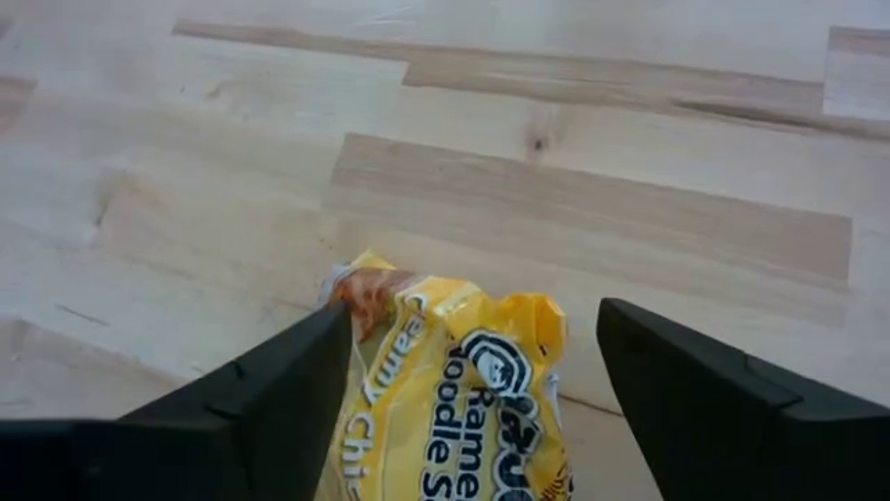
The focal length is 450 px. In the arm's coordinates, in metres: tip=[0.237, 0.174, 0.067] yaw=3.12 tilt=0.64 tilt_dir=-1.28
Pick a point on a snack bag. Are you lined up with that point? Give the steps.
Snack bag: at (449, 433)
Spot straight below the gripper: (498, 329)
Offset right in the image ≈ -0.014 m
Offset up in the image ≈ -0.029 m
Image right, in the arm's axes = (cos(yaw), sin(yaw)) = (cos(3.12), sin(3.12)) = (-1.000, 0.022)
Image up, in the arm's axes = (-sin(yaw), cos(yaw)) = (-0.022, -1.000)
Move = offset right * image right + offset up * image up = -0.014 * (-1.000, 0.022) + (-0.029) * (-0.022, -1.000) = (0.015, 0.029) m
Goal = tip + move = (0.237, 0.174) + (0.015, 0.029) = (0.252, 0.203) m
Distance to move = sqrt(0.015^2 + 0.029^2) = 0.033 m
Lined up (within 0.02 m)? 0.033 >= 0.02, so no
